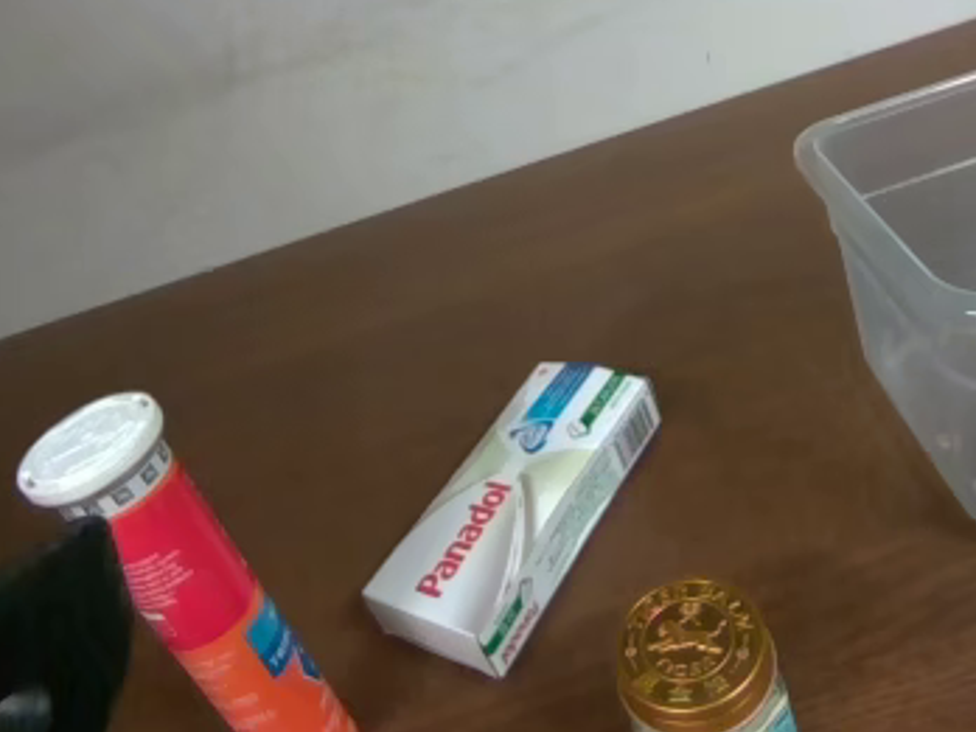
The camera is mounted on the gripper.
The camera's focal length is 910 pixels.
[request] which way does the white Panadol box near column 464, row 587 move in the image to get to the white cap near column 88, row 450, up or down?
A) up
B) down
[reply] A)
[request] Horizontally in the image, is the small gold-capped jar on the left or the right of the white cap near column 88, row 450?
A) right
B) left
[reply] A)
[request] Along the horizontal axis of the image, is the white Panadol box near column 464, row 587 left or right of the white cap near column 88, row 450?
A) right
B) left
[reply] A)
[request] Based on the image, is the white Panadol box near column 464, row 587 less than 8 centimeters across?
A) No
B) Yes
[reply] B)
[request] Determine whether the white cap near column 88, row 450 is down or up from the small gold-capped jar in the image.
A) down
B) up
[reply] B)
